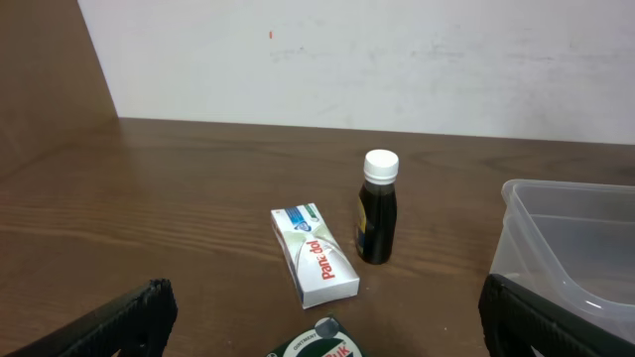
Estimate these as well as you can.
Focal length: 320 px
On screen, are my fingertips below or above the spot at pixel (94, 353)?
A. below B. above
B
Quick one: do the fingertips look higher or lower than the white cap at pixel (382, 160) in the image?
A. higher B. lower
B
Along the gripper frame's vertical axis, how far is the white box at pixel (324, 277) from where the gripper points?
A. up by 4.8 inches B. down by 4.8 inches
B
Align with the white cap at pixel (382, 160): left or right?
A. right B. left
A
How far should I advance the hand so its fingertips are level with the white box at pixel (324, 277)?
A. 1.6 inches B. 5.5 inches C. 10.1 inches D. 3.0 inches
B
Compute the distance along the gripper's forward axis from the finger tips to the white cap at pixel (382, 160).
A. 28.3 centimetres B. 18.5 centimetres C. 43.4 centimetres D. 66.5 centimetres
B
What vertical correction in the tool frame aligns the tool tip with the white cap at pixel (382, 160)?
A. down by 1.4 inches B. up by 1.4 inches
A
